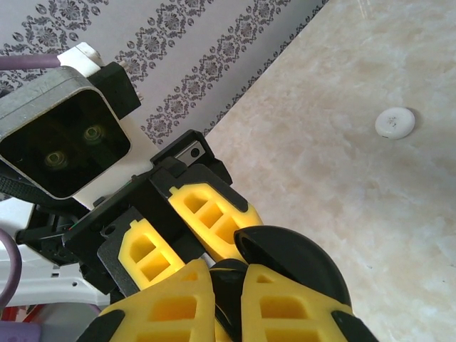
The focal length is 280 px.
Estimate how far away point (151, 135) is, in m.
0.660
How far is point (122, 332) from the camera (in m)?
0.056
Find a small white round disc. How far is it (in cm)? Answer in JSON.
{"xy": [395, 124], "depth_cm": 38.7}
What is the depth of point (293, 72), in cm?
58.7
